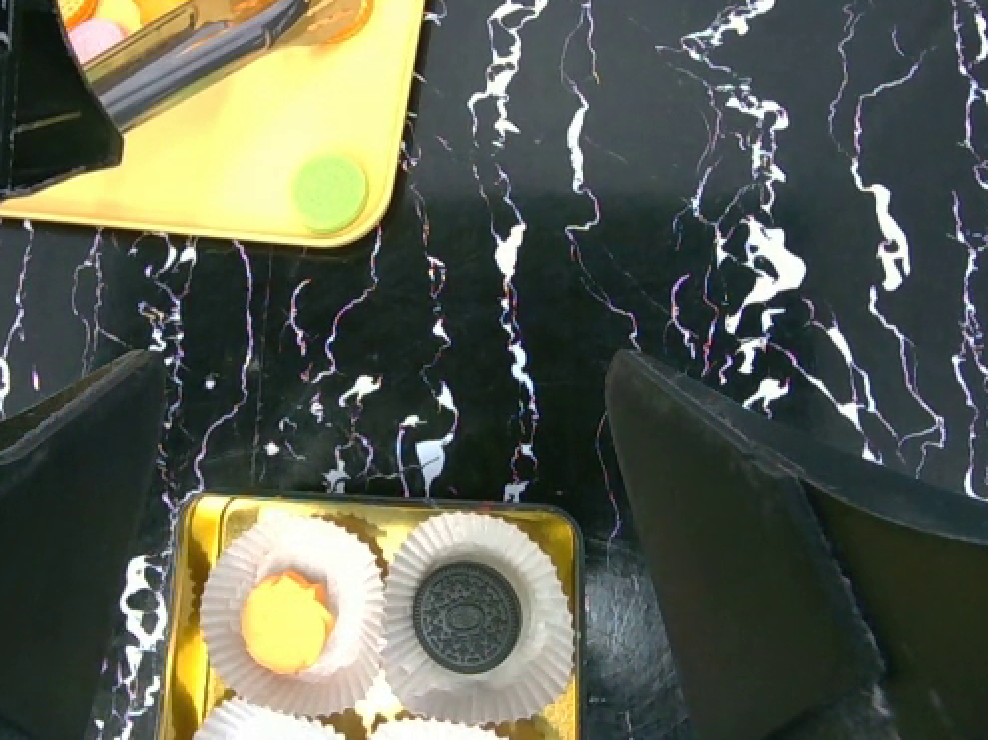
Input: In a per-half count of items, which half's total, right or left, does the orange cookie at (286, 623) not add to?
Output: Right
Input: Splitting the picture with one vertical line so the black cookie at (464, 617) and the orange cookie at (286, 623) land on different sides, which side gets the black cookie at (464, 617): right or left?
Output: Right
